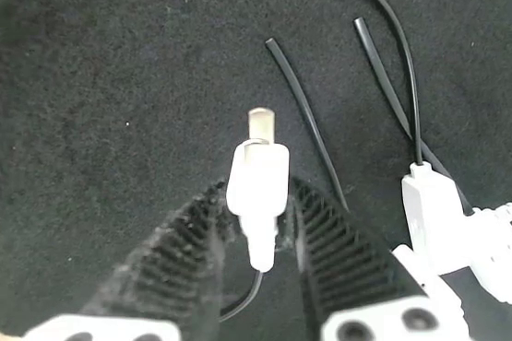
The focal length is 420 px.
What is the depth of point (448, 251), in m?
0.210
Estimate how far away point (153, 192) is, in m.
0.202
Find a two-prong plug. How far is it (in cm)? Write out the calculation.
Location: (259, 167)
Opposite edges: (228, 185), (286, 193)
Apparent size = √((286 - 228)² + (193 - 185)²) = 59 px
Real size ≈ 1.7 cm
Depth = focal length · real size / apparent size = 420 · 1.7 / 59 = 12.1 cm
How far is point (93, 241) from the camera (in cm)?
20.2
